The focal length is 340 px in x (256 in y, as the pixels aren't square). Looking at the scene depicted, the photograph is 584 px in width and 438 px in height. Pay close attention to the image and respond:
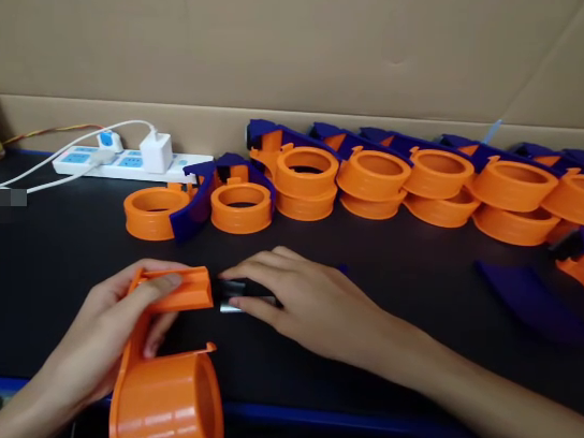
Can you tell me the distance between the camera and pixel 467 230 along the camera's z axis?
19.88 inches

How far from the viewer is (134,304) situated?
237 mm

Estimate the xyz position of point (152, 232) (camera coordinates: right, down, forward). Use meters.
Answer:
(-0.161, 0.021, 0.386)

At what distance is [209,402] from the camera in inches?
10.52

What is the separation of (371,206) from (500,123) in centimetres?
23.9

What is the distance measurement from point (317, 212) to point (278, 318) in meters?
0.213

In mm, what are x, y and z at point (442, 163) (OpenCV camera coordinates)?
(188, -96, 455)

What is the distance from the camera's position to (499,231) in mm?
480

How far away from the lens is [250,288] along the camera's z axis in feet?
1.124

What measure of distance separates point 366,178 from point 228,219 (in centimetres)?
17.8

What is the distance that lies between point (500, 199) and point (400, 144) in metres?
0.146

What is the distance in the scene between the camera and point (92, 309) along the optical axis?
250 millimetres

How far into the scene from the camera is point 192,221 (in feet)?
1.313

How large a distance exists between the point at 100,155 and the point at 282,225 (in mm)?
293

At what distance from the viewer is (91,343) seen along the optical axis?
8.90 inches

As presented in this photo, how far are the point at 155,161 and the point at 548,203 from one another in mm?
497

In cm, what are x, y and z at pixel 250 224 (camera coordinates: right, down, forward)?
(-5.2, 0.9, 42.8)

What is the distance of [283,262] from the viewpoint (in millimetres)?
311
